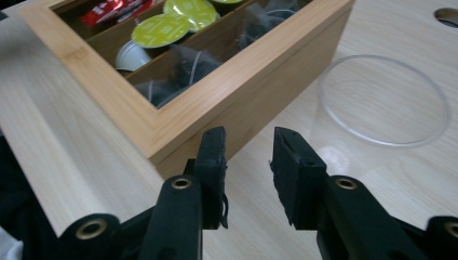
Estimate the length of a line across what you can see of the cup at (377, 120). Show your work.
Physical span ≈ 6.8 cm
Edges: (347, 58), (395, 155)
Apparent span = √((395 − 347)² + (155 − 58)²) = 108 px
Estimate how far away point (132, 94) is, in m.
0.153
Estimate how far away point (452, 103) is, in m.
0.245
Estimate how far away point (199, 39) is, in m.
0.212
